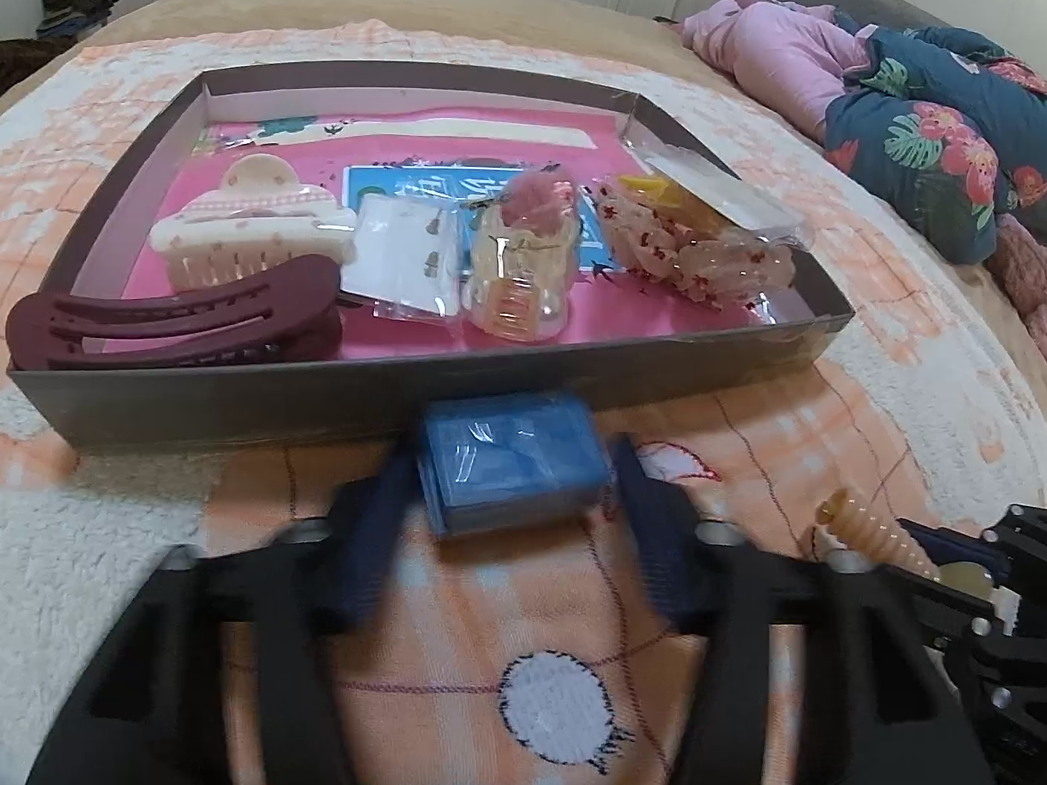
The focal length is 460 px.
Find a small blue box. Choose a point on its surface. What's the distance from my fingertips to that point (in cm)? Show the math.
Where the fingertips would meet: pixel (509, 453), depth ≈ 13.1 cm
Small blue box: pixel (509, 459), depth ≈ 10.0 cm
Ahead = object depth - fingertip depth = 10.0 - 13.1 = -3.1 cm
Right of the fingertips ≈ 0.0 cm
Down from the fingertips ≈ -0.7 cm
Distance = √(ahead² + right² + down²) = √((-3.1)² + 0.0² + (-0.7)²) = 3.2 cm
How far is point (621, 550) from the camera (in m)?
0.111
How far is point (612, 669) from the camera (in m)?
0.086
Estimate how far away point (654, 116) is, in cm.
28.0
